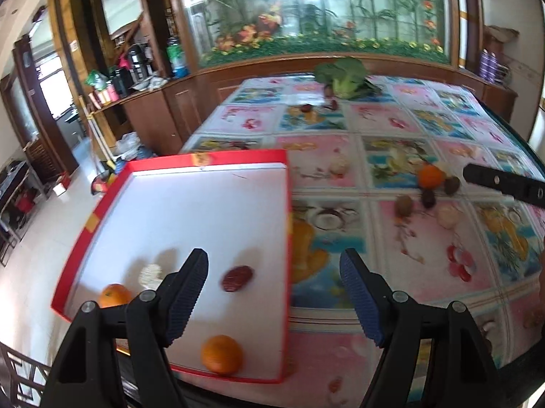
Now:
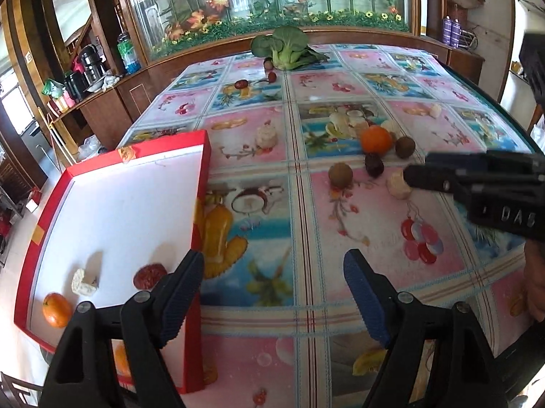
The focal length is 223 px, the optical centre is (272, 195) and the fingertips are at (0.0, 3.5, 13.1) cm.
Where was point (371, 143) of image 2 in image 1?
[427, 180]
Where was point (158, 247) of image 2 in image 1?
[242, 251]
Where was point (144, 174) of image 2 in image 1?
[220, 182]
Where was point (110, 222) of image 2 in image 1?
[184, 222]
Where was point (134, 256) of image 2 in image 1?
[215, 258]
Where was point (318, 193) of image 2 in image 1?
[385, 218]
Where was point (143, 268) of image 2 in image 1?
[231, 270]
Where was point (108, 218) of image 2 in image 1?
[181, 217]
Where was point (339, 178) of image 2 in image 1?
[404, 208]
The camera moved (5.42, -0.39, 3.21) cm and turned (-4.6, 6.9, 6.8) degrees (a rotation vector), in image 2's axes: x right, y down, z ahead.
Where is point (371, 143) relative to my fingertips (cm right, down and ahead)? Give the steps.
Same point in image 1: (427, 180)
Lens distortion: too large to triangulate
Depth ≈ 20.6 cm
Right of the camera ≈ 10.0 cm
Down from the camera ≈ -5.2 cm
From the fingertips = (right, down, depth) - fingertips = (10.0, -5.2, 20.6) - (0.0, 3.5, 13.1) = (10.0, -8.7, 7.5) cm
Between the fingers? no
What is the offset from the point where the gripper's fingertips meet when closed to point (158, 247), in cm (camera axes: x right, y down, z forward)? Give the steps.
Same point in image 1: (242, 251)
Lens distortion: too large to triangulate
Depth ≈ 17.5 cm
Right of the camera ≈ -10.2 cm
Down from the camera ≈ 4.7 cm
From the fingertips = (right, down, depth) - fingertips = (-10.2, 4.7, 17.5) - (0.0, 3.5, 13.1) = (-10.2, 1.2, 4.4) cm
Between the fingers? no
